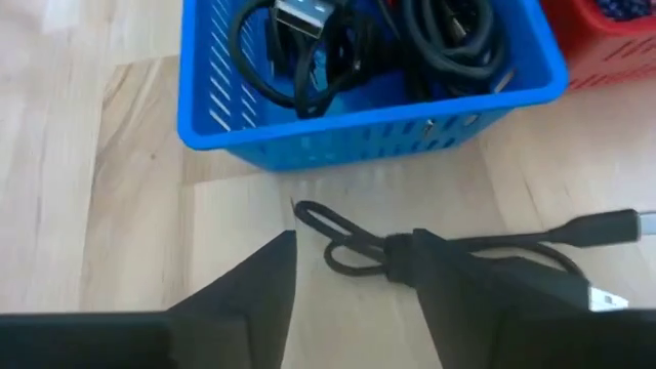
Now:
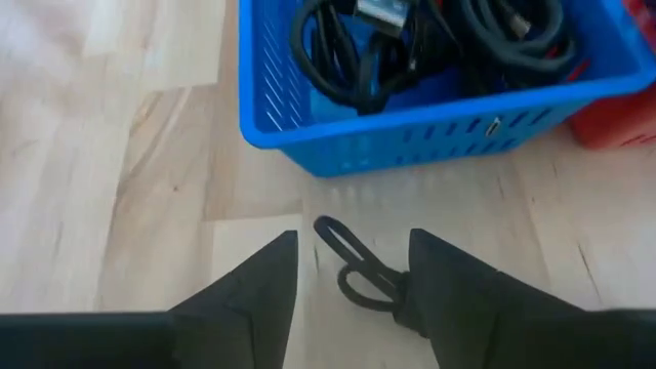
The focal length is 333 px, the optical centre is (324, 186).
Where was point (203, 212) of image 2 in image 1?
[183, 176]
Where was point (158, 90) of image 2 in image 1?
[127, 63]
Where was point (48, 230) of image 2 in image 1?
[27, 206]
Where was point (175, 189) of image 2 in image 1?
[153, 157]
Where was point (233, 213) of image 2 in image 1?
[212, 175]
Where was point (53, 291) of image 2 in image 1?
[39, 263]
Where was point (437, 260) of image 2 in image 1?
on the gripper
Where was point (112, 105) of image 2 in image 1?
[80, 80]
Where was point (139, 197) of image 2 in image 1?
[118, 167]
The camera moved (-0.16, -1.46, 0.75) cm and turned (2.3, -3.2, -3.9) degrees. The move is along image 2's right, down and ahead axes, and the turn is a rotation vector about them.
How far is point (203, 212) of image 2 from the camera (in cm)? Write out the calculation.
Match in image 1: (183, 176)
Lens distortion: small
Without the rotation = (183, 176) rotated by (-2.3, 3.2, 3.9) degrees = (205, 181)
Shift in y = 181 - 212 = -31 px
Pixels from centre = 181 - 186 = -5 px
Depth = (focal length * move down - pixels from centre * move ahead) / shift = (333 * (-1.46) - (-5) * 0.75) / (-31) = (-486.18 - (-3.75)) / (-31) = -482.43 / (-31) = 15.6 cm
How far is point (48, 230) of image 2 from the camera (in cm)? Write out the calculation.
Match in image 1: (27, 206)
Lens distortion: small
Without the rotation = (27, 206) rotated by (-2.3, 3.2, 3.9) degrees = (57, 199)
Shift in y = 199 - 230 = -31 px
Pixels from centre = 199 - 186 = 13 px
Depth = (focal length * move down - pixels from centre * move ahead) / shift = (333 * (-1.46) - 13 * 0.75) / (-31) = (-486.18 - 9.75) / (-31) = -495.93 / (-31) = 16.0 cm
